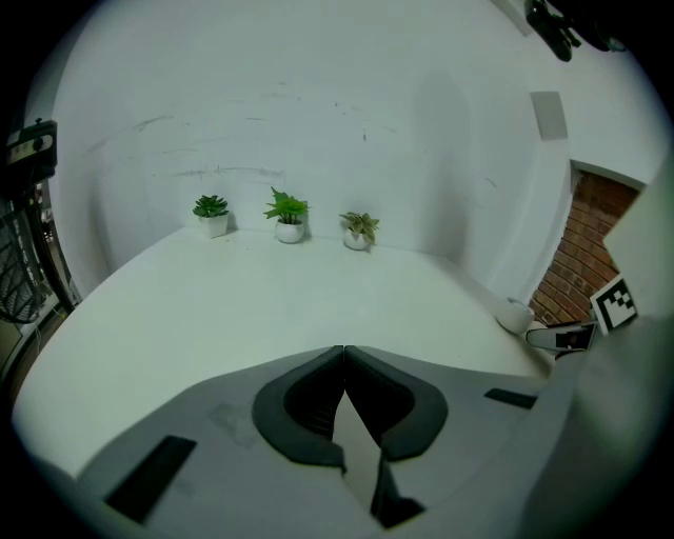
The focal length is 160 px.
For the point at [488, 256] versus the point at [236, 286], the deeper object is the point at [488, 256].
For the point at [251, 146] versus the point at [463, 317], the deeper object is the point at [251, 146].
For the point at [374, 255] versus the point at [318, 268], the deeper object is the point at [374, 255].
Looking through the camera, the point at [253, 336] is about 5.1 inches away.
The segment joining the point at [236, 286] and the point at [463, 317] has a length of 13.3 inches.
